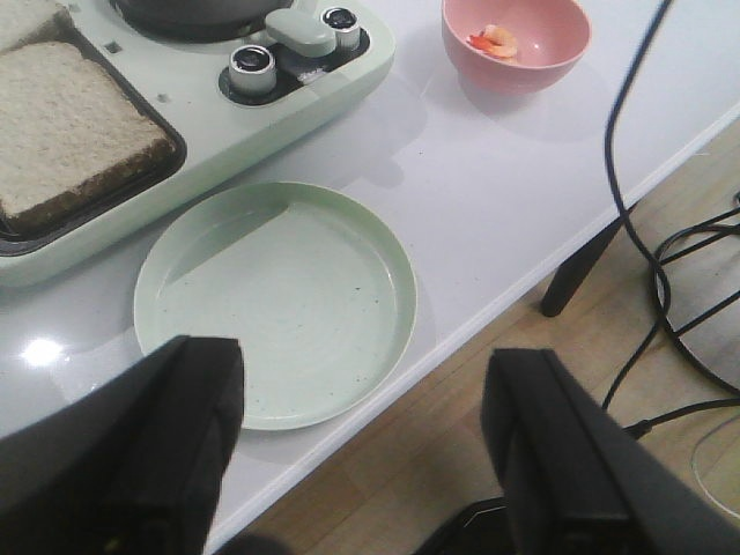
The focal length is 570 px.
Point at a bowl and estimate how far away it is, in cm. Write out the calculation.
Position in the image: (550, 29)
Endpoints: (445, 47), (586, 47)
Apparent size = 586 - 445 = 141 px
Actual size ≈ 12.2 cm
Distance from the camera = focal length × actual size / apparent size = 570 × 12.2 / 141 = 49.3 cm
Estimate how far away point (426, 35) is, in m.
0.572
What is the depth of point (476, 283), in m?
0.420
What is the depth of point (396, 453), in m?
1.111
